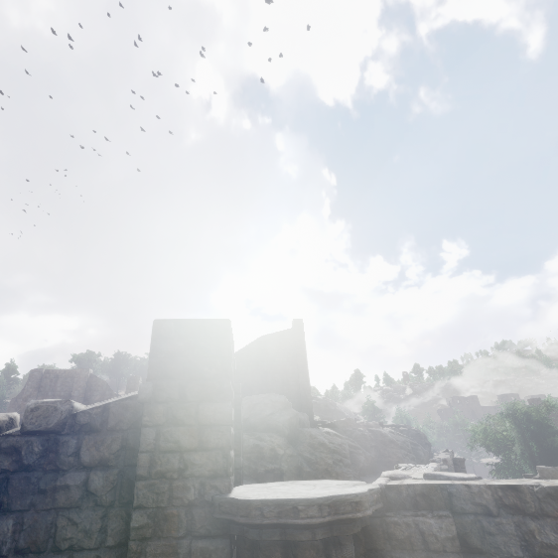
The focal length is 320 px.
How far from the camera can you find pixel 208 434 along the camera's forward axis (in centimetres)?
454

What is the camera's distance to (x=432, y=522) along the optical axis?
406cm

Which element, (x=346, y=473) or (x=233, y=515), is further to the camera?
(x=346, y=473)

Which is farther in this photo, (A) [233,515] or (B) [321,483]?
(B) [321,483]

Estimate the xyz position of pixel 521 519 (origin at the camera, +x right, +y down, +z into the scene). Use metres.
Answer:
(2.96, 3.01, 3.94)

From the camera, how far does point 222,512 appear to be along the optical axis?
3.92m

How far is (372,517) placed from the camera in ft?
14.3

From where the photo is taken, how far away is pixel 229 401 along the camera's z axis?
4.80 meters

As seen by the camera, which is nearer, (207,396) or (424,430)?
(207,396)

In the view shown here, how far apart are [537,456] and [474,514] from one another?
33917mm

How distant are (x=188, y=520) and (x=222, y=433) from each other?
3.66 ft

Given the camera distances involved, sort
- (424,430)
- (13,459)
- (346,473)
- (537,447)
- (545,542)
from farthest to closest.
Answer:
(424,430) → (537,447) → (346,473) → (13,459) → (545,542)

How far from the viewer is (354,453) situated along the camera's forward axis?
2934cm

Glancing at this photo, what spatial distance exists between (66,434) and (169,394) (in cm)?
165

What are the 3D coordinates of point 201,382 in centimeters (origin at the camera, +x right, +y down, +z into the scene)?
(-123, 169, 486)

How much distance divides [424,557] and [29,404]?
593 cm

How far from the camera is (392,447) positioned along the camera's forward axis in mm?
33305

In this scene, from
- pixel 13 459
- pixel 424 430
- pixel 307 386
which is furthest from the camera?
pixel 424 430

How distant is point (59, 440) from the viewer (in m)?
4.54

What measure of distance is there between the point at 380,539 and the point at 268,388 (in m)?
34.0

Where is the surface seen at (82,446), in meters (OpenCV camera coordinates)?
(-2.94, 2.57, 4.54)

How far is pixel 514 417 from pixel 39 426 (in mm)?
36391

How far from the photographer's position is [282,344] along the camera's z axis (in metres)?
39.6
